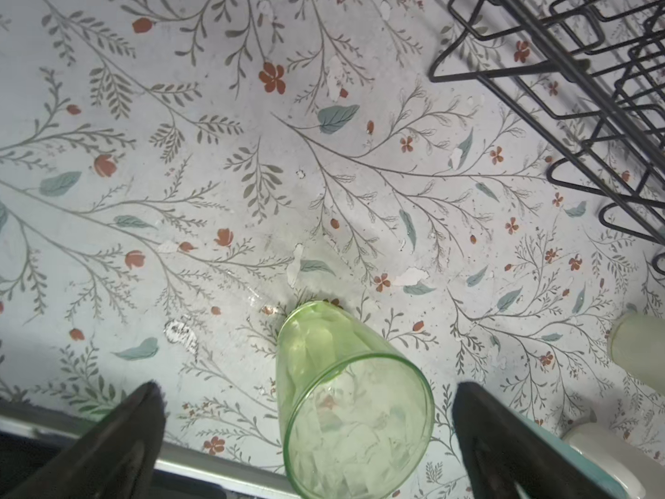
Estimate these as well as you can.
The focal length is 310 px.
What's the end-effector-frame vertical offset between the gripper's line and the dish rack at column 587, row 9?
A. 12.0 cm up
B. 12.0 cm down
A
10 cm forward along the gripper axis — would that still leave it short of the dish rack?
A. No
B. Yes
B
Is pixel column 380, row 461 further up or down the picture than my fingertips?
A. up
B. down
B
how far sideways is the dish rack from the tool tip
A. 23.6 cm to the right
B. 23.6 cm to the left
A
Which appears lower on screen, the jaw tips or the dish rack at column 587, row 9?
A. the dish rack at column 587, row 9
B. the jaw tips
B
